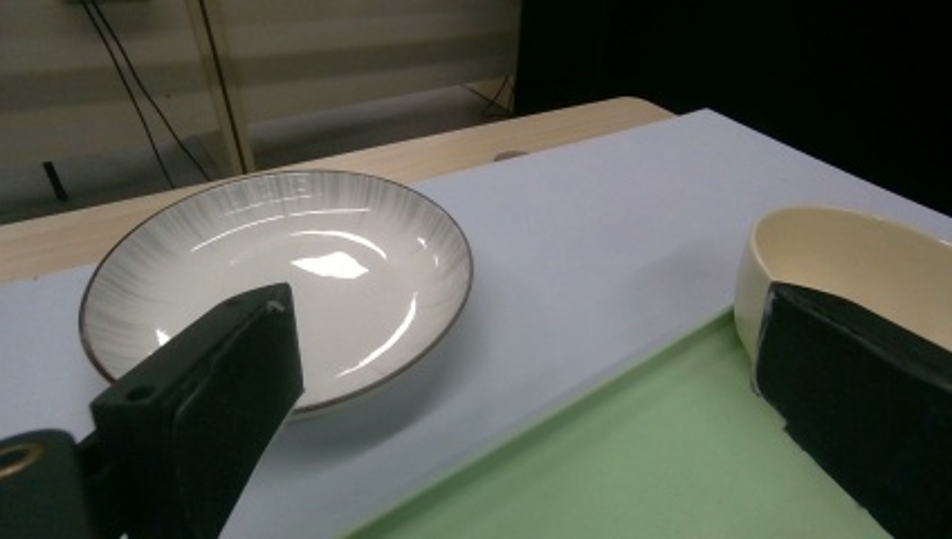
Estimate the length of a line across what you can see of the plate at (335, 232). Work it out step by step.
Actual size ~ 17.7 cm
Opposite edges: (108, 253), (458, 316)
Size in the image = sqrt((458 - 108)**2 + (316 - 253)**2) = 356 px
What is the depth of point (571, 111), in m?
0.551
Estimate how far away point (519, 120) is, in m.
0.520
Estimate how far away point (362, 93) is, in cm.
148.4
